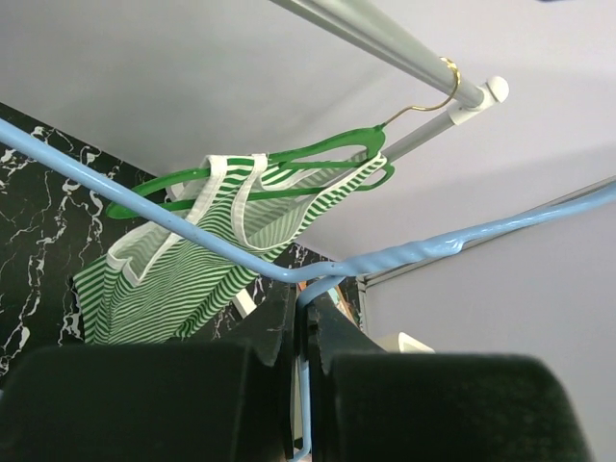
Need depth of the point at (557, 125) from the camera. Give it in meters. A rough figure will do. 0.67
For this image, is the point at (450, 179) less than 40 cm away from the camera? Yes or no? no
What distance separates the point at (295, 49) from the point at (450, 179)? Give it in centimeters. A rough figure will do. 44
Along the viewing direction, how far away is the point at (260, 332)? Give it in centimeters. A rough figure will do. 9
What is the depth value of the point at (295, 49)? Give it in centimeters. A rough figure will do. 53
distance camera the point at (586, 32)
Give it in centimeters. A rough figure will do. 52
